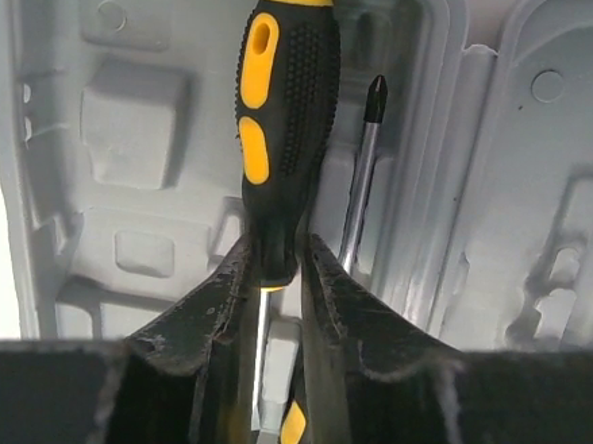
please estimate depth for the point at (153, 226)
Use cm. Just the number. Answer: 17.0
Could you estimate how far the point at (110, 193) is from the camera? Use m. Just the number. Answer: 0.166
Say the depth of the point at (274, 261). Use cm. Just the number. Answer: 15.1
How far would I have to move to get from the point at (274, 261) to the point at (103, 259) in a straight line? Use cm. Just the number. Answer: 6.6
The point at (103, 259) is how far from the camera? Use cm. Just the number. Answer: 17.9
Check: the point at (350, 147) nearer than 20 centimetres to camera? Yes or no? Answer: Yes.
